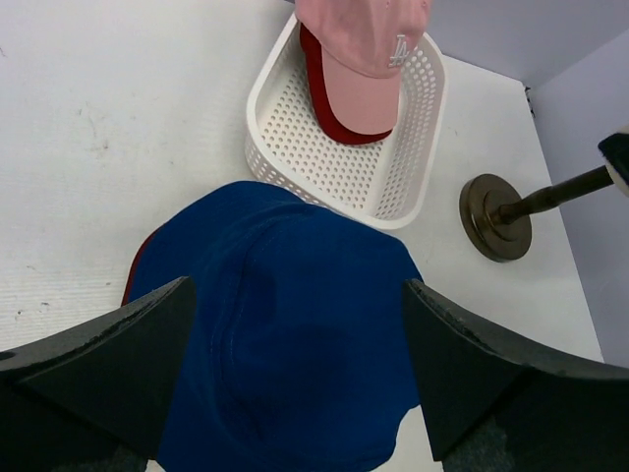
the blue hat seen at (296, 383) is the destination; in depth from the camera, the basket seen at (374, 182) goes closer
Shifting the blue hat seen at (296, 383) onto where the pink cap seen at (368, 36) is means going, along the camera's axes, 7.3 centimeters to the right, 30.8 centimeters up and 26.2 centimeters forward.
The sideways direction that takes the gripper toward the basket seen at (374, 182) is right.
